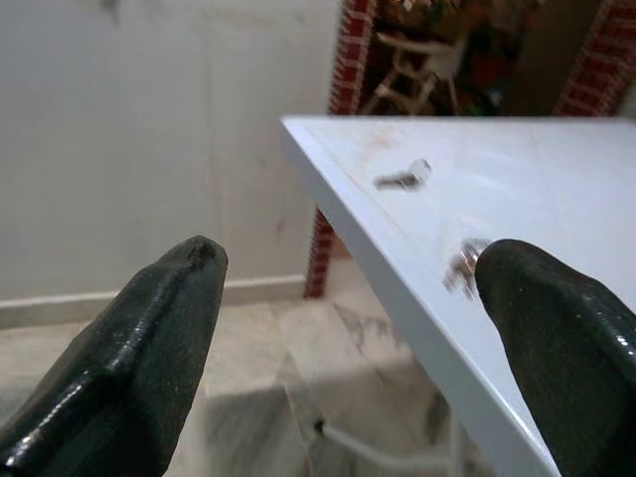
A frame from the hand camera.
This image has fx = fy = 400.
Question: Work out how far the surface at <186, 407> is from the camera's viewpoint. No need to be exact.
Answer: 8 centimeters.

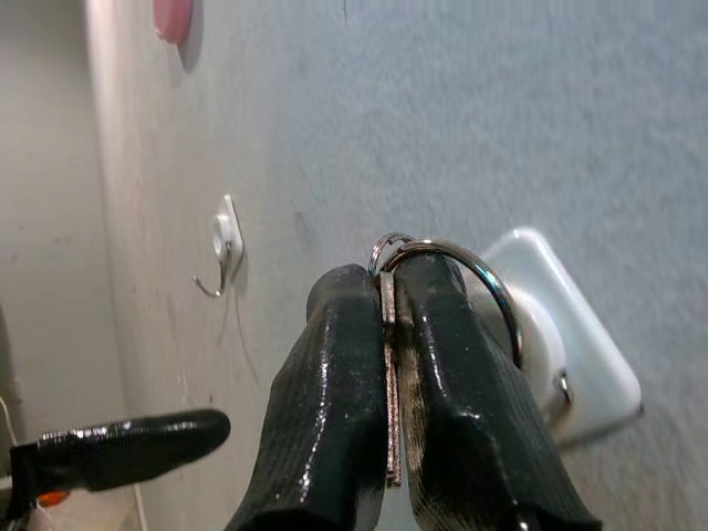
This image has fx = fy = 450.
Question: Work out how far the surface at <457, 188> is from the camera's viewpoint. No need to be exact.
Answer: 11 centimeters.

